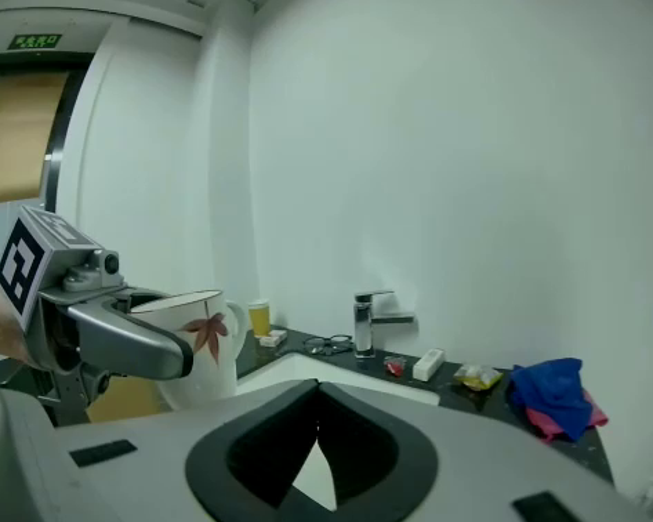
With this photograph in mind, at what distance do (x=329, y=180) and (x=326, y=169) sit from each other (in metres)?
0.038

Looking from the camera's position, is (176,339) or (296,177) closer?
(176,339)

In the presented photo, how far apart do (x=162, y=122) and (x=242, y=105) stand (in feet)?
1.451

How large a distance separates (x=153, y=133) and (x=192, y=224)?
551 millimetres

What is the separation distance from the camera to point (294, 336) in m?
0.695

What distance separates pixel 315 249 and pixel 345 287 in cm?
16.2

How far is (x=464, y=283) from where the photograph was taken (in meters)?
0.421

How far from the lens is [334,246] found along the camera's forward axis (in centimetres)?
62.8

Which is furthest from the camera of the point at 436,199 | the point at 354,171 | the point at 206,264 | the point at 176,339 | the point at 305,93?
the point at 206,264

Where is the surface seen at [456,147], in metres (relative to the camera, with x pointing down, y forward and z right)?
(-0.264, 0.408, 0.293)

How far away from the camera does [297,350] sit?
1.960 feet

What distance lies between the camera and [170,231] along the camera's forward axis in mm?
868

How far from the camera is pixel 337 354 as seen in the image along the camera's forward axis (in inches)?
21.68

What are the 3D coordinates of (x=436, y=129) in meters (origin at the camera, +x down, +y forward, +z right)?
(-0.317, 0.428, 0.261)

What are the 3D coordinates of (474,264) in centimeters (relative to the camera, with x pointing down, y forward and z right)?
(0.2, 40.8, 32.6)

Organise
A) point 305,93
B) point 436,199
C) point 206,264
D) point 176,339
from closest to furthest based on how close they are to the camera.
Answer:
point 176,339 < point 436,199 < point 305,93 < point 206,264

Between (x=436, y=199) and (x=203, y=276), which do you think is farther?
(x=203, y=276)

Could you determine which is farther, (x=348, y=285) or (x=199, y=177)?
(x=199, y=177)

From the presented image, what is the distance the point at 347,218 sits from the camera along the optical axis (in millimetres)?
597

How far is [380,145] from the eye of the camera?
518 mm

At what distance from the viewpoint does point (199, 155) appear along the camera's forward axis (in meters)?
0.759

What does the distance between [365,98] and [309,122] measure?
8.09 inches

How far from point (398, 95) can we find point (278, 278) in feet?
2.318
